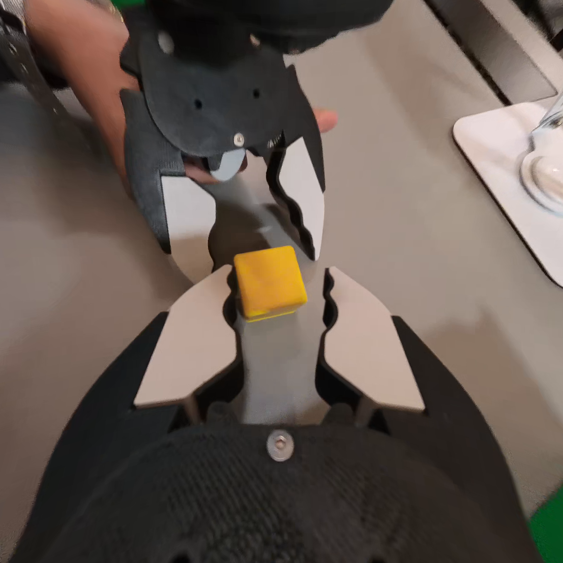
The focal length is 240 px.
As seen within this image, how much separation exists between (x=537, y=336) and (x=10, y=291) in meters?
0.432

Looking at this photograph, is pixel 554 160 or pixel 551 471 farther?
pixel 554 160

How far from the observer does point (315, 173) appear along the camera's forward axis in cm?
15.9

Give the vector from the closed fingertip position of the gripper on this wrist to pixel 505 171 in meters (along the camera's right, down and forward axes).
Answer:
(0.256, -0.119, 0.124)

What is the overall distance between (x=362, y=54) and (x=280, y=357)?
14.68 inches

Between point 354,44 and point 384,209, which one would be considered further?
point 354,44

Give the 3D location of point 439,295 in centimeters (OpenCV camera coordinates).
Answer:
(14.4, 1.3, 21.6)

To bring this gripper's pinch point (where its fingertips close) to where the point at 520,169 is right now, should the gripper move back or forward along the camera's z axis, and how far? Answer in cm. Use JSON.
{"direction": "forward", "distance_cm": 12.5}

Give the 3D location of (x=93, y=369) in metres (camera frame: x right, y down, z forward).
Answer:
(-0.127, 0.059, 0.159)

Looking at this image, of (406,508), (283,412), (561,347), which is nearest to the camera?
(406,508)

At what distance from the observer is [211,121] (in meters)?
0.113

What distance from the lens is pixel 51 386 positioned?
15.3 cm

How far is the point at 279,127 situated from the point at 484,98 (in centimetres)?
35.4

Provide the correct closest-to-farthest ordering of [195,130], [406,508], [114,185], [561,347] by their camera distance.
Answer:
[406,508]
[195,130]
[114,185]
[561,347]

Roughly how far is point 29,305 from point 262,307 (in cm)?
16.4

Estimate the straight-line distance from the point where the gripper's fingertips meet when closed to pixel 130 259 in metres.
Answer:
0.123

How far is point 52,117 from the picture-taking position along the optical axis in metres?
0.205

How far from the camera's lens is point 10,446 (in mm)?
142

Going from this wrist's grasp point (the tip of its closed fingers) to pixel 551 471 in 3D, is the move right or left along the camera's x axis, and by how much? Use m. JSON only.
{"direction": "right", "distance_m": 0.213}

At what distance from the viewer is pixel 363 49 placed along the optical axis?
0.297 meters

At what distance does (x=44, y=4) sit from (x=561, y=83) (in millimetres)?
593

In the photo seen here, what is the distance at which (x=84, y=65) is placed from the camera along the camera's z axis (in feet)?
0.399

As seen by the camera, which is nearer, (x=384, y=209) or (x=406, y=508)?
(x=406, y=508)

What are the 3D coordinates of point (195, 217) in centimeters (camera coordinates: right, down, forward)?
(-4.8, -3.6, 13.1)

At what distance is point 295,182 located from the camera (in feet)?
0.506

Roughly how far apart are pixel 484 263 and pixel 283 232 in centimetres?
20.3

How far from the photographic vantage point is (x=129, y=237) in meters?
0.188
